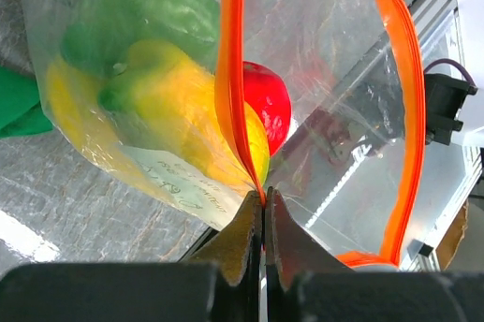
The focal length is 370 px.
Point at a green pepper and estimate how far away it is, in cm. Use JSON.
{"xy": [147, 14], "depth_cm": 20.8}
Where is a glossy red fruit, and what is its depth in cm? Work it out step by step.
Position in the image: (266, 93)
Opposite edges: (251, 63), (286, 137)
Apparent size = sqrt((286 - 251)^2 + (137 - 63)^2) = 82 px
Real size: about 6.0 cm
Depth = focal length * real size / apparent size = 370 * 6.0 / 82 = 27.1 cm
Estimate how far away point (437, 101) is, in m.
0.45
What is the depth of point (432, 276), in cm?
3.5
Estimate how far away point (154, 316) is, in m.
0.03
